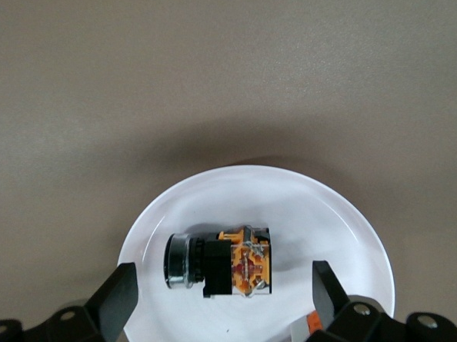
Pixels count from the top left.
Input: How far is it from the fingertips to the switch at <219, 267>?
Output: About 0.9 in.
